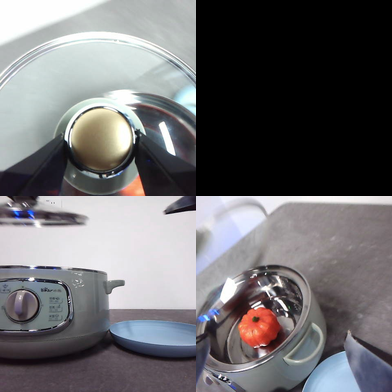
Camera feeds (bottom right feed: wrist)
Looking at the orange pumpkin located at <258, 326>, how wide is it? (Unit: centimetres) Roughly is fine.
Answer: 8 cm
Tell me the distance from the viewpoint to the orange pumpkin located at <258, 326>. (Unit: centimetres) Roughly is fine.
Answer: 37 cm
